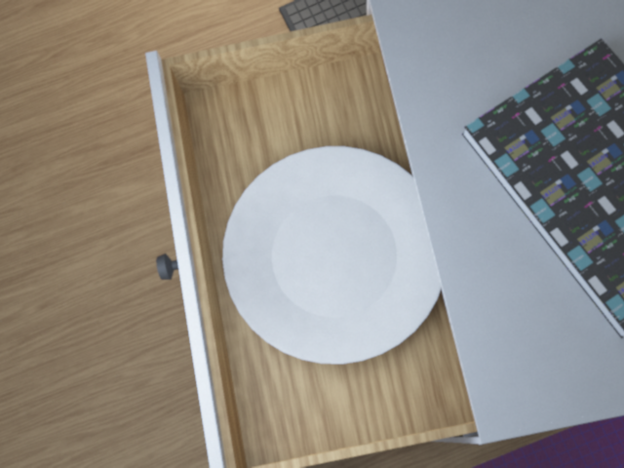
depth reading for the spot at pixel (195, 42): 1.32 m
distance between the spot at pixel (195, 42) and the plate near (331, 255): 0.68 m
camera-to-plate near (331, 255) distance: 0.79 m
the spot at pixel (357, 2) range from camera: 1.31 m
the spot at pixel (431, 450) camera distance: 1.12 m
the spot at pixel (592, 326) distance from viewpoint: 0.67 m
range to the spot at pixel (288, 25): 1.31 m
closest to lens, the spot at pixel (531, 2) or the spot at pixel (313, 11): the spot at pixel (531, 2)
